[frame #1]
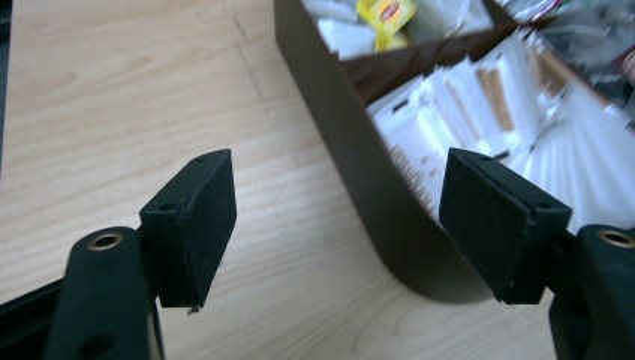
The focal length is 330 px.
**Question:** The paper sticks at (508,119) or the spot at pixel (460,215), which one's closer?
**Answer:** The spot at pixel (460,215)

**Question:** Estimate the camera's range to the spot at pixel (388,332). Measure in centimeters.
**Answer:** About 15.1 centimeters

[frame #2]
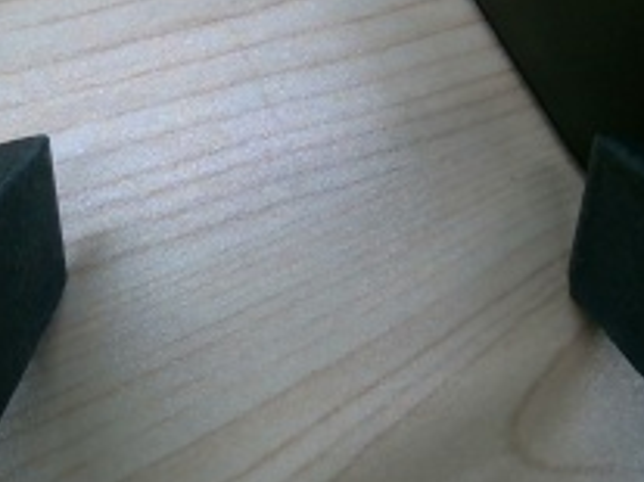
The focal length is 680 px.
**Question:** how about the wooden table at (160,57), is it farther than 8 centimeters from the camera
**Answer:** Yep

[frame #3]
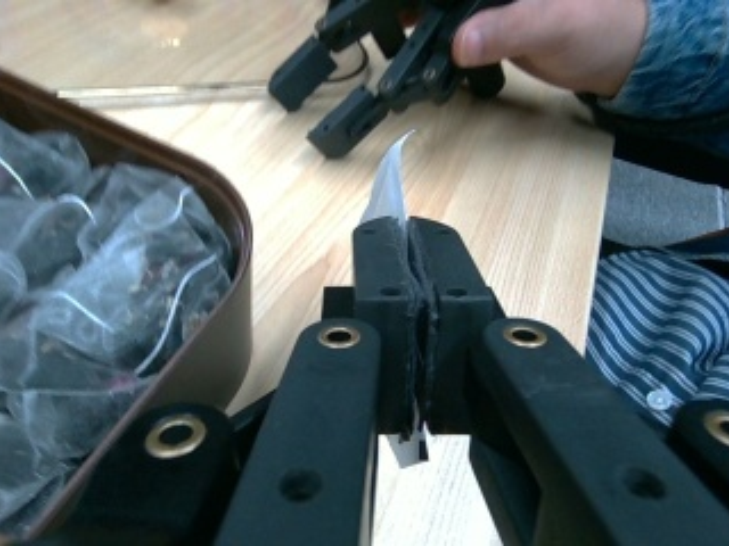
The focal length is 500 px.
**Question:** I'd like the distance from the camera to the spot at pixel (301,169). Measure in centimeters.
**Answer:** About 26.3 centimeters

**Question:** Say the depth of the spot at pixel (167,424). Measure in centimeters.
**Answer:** About 6.3 centimeters

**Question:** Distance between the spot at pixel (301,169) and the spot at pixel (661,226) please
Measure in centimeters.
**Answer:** About 143.0 centimeters

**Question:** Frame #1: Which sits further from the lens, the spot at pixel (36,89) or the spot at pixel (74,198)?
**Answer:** The spot at pixel (36,89)

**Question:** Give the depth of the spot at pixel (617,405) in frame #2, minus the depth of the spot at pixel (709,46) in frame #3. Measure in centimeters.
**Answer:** -17.6 centimeters

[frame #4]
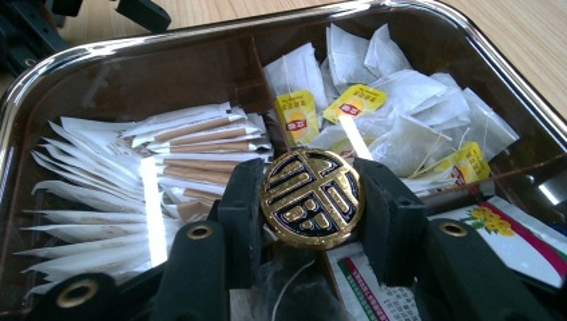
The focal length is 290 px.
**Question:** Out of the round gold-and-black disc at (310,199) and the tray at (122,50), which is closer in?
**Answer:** The round gold-and-black disc

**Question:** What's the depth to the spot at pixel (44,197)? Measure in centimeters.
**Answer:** About 13.5 centimeters

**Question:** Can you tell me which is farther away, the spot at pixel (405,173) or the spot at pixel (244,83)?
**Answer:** The spot at pixel (244,83)

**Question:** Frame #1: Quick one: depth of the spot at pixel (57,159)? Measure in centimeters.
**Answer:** About 18.6 centimeters

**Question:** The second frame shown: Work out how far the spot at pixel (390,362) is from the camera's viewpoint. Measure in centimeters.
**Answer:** About 9.9 centimeters

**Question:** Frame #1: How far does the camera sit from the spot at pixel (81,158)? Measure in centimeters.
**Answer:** About 18.7 centimeters

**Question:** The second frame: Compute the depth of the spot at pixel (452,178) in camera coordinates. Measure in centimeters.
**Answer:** About 11.0 centimeters

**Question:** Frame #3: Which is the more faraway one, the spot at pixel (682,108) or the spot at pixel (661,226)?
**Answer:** The spot at pixel (661,226)

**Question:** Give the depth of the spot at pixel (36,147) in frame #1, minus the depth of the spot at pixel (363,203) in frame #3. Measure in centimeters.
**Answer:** -6.6 centimeters

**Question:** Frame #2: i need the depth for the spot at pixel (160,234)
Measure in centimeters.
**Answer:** About 10.3 centimeters

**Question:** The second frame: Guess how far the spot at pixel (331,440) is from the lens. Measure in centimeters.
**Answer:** About 9.5 centimeters

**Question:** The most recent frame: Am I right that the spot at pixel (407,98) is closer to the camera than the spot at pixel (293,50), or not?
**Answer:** Yep

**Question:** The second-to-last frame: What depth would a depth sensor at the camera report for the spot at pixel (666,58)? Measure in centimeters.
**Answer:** About 28.1 centimeters

